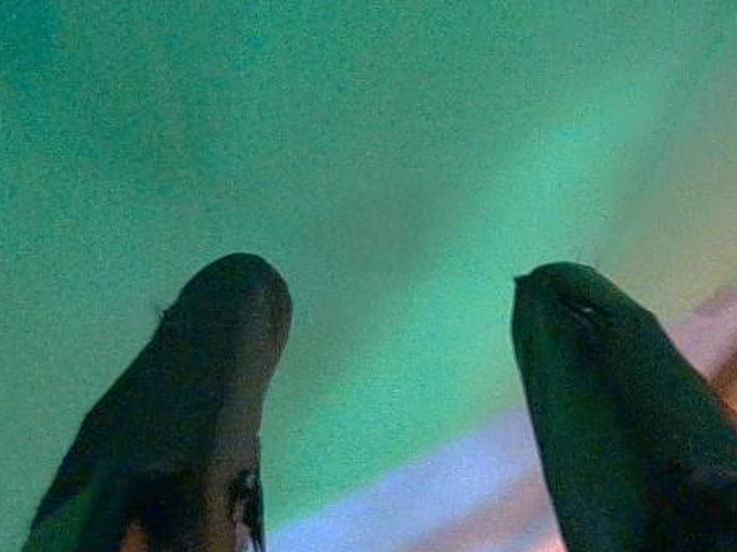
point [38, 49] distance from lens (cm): 7.2
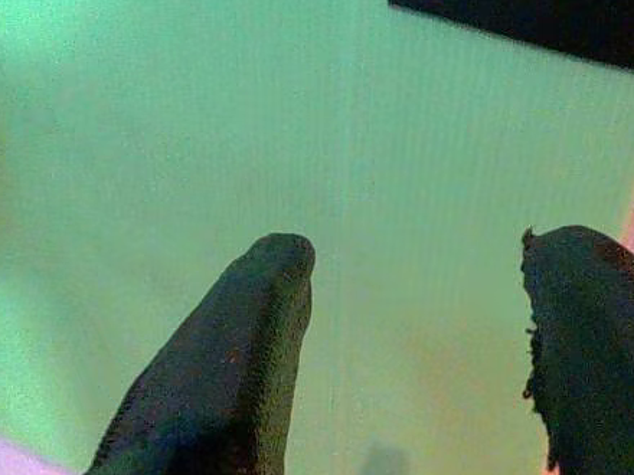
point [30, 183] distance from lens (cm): 21.2
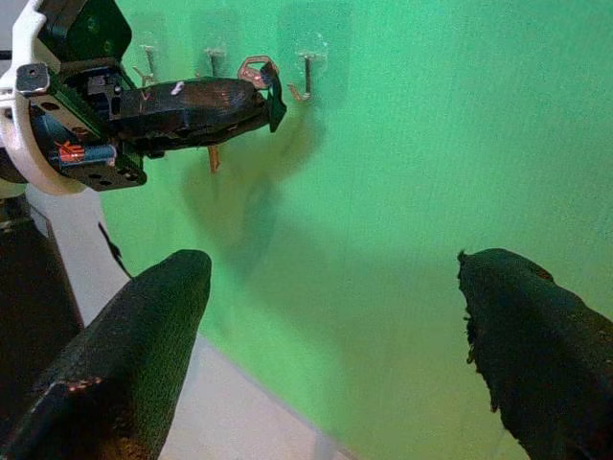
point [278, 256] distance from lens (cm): 31.0
